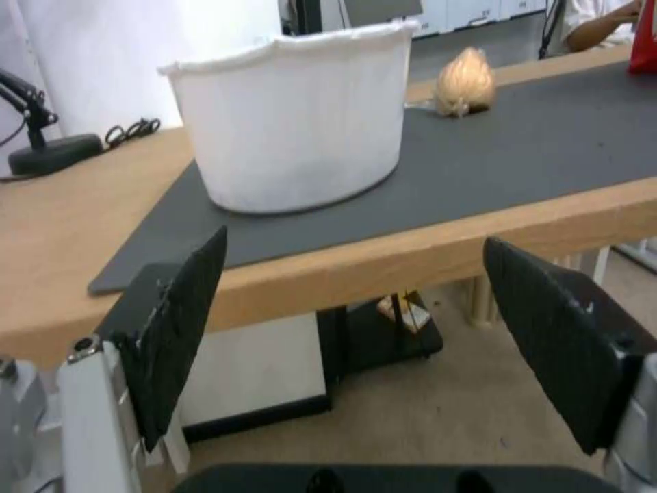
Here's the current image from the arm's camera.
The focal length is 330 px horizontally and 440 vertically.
The distance between the lens and the surface at (126, 307) is 9.0 cm.
The 3D distance between the surface at (418, 364) and the surface at (545, 333) comes to 119.9 cm.
The depth at the surface at (385, 161) is 31.2 cm.
Between the surface at (593, 365) and the surface at (447, 25), the lens is nearest to the surface at (593, 365).
Measured from the camera, the surface at (545, 333) is 9.5 cm away.
